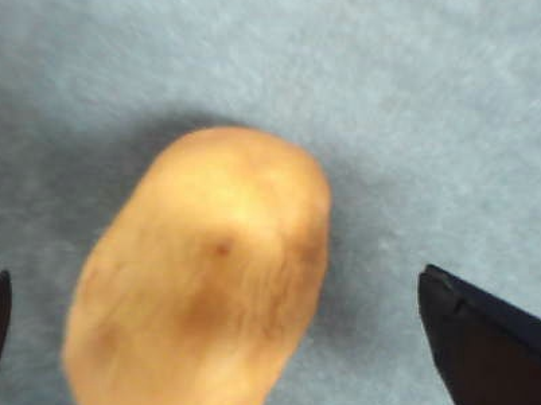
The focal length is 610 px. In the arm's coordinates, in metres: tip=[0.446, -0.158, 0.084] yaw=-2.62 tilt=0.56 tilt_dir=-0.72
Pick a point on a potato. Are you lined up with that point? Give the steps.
Potato: at (199, 300)
Spot straight below the gripper: (224, 287)
Offset right in the image ≈ -0.006 m
Offset up in the image ≈ -0.002 m
Image right, in the arm's axes = (cos(yaw), sin(yaw)) = (cos(-2.62), sin(-2.62)) = (-0.867, -0.498)
Image up, in the arm's axes = (-sin(yaw), cos(yaw)) = (0.498, -0.867)
Move = offset right * image right + offset up * image up = -0.006 * (-0.867, -0.498) + (-0.002) * (0.498, -0.867) = (0.004, 0.005) m
New position = tip + move = (0.446, -0.158) + (0.004, 0.005) = (0.450, -0.153) m
Distance to move = sqrt(0.004^2 + 0.005^2) = 0.006 m
Lined up (within 0.02 m)? 0.006 < 0.02, so yes
